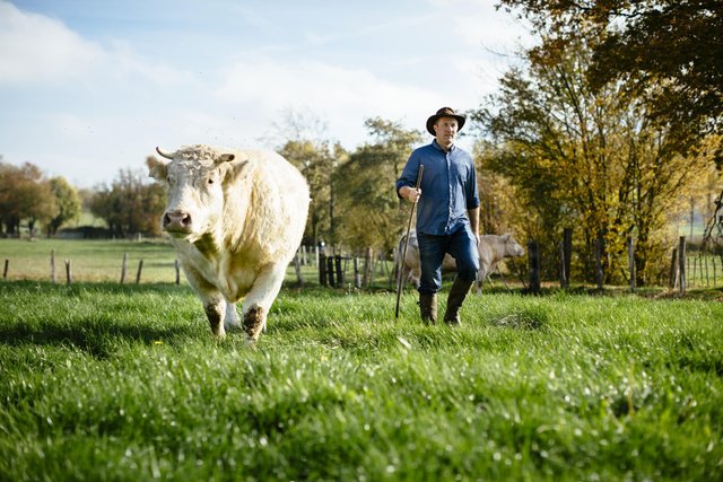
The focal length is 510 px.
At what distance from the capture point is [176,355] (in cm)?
413

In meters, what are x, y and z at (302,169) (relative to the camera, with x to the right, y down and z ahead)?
(-3.94, -4.72, 34.06)

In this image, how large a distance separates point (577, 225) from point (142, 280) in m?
23.7

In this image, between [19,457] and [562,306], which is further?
[562,306]

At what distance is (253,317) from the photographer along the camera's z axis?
5.18 meters

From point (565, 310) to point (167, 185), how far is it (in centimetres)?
459

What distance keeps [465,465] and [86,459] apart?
165 centimetres

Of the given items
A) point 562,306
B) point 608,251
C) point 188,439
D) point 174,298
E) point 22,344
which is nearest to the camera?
point 188,439

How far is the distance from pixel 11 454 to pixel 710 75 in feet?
42.8

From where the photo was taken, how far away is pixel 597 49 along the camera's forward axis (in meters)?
12.8

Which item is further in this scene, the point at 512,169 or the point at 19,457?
the point at 512,169

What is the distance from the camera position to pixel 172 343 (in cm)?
508

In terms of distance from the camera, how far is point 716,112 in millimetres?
11383

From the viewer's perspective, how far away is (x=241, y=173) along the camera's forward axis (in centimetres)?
495

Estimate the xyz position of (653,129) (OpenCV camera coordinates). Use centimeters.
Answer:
(1013, -388, 1780)

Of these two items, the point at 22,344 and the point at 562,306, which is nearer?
the point at 22,344

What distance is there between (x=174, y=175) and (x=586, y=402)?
367 cm

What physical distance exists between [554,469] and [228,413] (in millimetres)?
1610

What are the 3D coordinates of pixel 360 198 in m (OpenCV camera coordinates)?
(-0.04, -2.91, 34.75)

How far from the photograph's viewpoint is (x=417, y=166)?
596 centimetres

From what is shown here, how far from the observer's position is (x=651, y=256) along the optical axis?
19531 millimetres

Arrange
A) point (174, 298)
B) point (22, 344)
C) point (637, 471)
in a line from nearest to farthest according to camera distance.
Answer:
point (637, 471) < point (22, 344) < point (174, 298)

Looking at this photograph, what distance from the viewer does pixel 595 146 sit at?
19062mm
